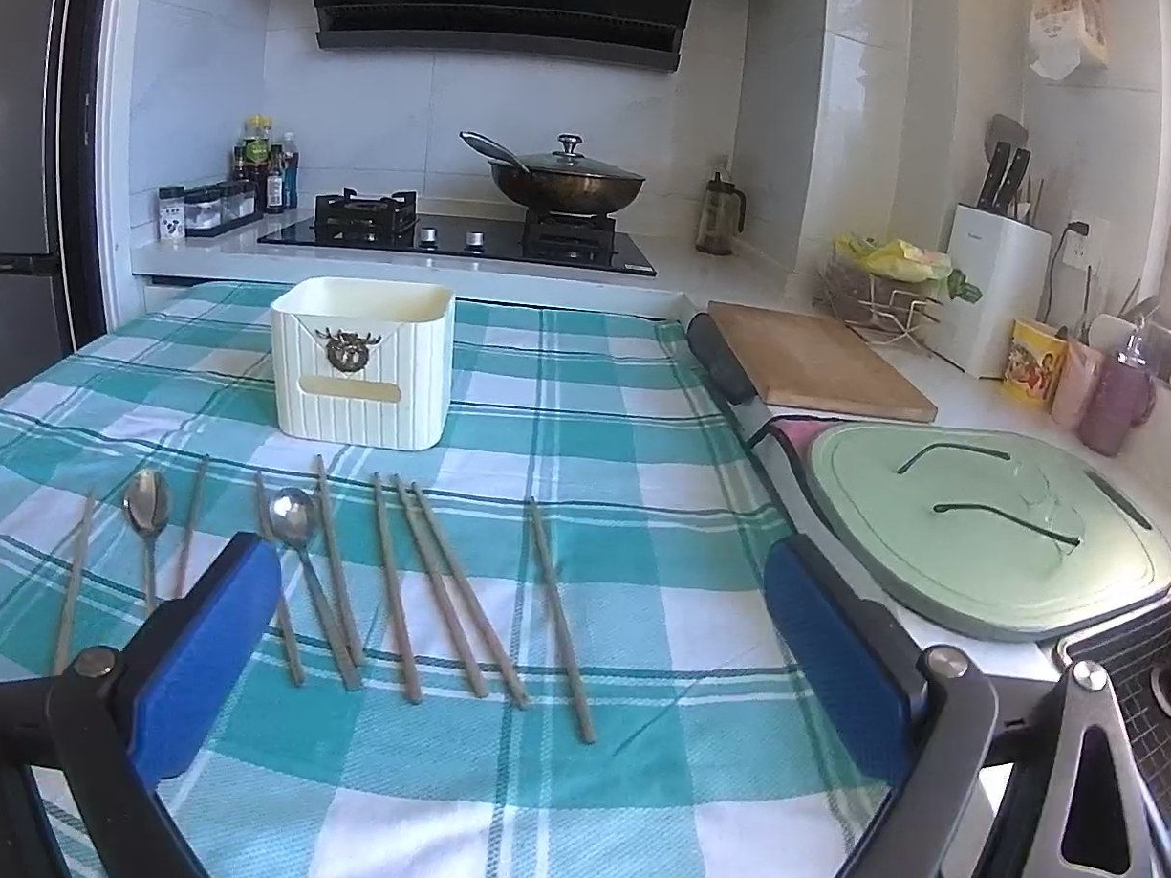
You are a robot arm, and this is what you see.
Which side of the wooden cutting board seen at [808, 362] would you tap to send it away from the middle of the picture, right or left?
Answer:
Left.
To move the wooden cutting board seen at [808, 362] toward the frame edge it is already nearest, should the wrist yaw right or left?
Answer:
Left.
